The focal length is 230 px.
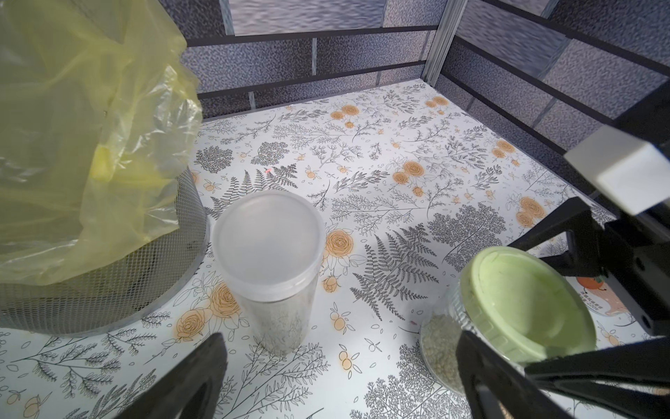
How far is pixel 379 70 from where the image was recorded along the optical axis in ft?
2.14

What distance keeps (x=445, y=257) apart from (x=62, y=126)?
14.62 inches

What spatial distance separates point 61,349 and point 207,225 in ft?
0.53

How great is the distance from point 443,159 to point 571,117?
0.31 m

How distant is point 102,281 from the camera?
0.664ft

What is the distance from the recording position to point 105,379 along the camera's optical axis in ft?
0.70

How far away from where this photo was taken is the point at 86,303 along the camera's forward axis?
20.1cm

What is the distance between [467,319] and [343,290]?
15.0cm

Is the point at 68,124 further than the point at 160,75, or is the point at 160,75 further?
the point at 160,75

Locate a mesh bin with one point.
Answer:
[109,290]

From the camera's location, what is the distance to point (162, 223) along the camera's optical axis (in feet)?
0.49

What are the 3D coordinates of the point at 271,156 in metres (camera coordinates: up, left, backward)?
(0.084, 0.118, -0.413)

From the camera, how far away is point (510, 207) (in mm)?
417

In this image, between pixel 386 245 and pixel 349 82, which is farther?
pixel 349 82

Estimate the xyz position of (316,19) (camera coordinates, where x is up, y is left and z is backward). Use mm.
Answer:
(361, 45, -480)

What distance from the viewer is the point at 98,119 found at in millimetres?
102

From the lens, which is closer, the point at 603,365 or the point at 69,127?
the point at 69,127

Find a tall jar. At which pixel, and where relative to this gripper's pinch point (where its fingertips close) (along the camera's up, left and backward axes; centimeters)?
(268, 261), offset (2.8, 3.2, -1.3)

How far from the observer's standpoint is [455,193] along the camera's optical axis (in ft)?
1.38

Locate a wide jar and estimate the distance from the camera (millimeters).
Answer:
(445, 337), 200 millimeters
